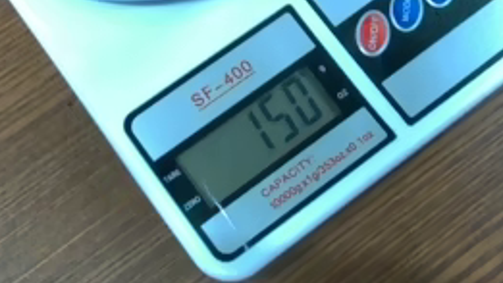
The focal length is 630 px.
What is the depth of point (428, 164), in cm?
21.0
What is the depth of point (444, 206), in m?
0.20
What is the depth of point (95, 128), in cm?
22.2
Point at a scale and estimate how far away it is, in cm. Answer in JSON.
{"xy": [270, 58], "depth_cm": 20.2}
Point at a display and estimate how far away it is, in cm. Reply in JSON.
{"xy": [291, 110], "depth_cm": 19.8}
